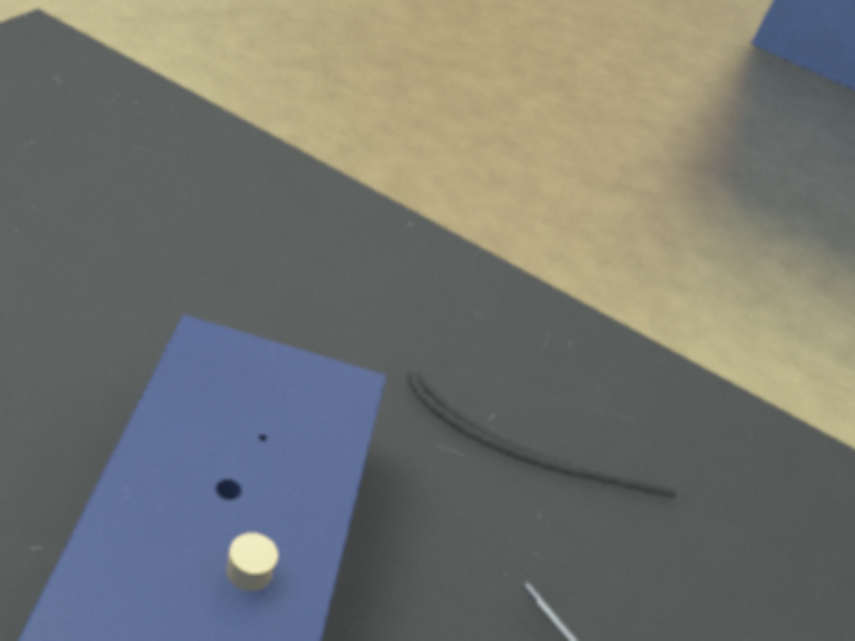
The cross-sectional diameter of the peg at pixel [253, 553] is 1.8 centimeters.
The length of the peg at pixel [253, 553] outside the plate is 1.2 centimeters.
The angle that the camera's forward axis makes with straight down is 51°.
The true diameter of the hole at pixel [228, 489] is 1.2 centimeters.
